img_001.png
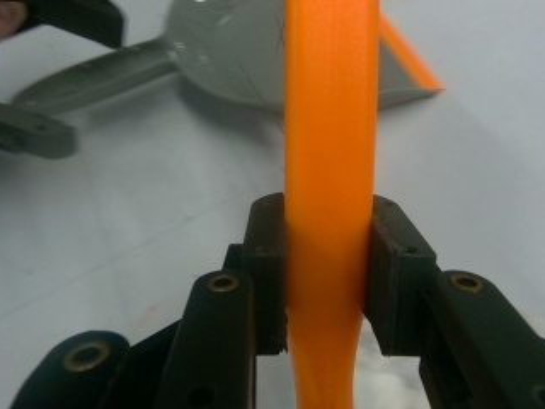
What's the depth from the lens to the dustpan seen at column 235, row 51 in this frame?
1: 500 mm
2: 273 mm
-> 2
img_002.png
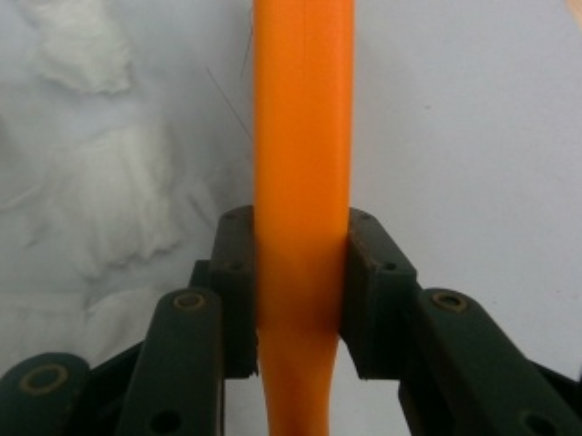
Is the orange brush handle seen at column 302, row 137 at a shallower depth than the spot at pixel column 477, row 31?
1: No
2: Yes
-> 2
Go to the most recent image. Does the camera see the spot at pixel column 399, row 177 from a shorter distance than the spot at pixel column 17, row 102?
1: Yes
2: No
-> 2
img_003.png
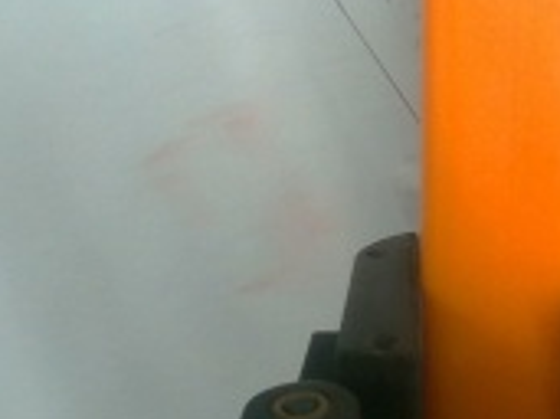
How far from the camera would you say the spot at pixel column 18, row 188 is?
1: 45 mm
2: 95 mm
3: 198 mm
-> 3
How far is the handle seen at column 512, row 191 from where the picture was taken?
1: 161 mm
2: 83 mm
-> 2
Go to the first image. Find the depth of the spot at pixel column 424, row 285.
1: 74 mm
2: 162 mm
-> 1
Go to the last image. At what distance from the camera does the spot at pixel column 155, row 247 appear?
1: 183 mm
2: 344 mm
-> 1
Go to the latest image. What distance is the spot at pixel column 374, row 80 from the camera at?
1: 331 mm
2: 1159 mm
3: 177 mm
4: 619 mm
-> 3
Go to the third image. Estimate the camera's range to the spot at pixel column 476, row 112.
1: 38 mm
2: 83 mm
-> 2
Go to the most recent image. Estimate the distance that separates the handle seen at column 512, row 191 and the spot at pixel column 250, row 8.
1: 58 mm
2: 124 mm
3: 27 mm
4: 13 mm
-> 2
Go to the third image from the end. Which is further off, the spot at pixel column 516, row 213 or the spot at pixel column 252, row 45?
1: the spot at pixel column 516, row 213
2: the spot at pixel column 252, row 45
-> 2
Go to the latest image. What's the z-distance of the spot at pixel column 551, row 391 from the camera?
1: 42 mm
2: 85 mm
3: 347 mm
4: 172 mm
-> 2
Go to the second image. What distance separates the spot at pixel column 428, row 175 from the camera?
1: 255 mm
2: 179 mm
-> 2
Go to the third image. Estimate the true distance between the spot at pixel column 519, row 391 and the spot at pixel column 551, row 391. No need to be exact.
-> 4 mm.
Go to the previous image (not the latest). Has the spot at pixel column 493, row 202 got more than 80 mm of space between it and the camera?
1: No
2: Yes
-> 2
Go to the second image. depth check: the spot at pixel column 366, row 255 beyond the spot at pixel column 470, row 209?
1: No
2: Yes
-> 1
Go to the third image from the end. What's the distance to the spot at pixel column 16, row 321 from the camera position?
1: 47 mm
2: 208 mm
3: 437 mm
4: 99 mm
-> 2
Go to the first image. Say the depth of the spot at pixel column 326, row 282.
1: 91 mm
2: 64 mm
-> 1
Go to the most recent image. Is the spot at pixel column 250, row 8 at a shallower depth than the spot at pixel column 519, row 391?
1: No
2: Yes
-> 1
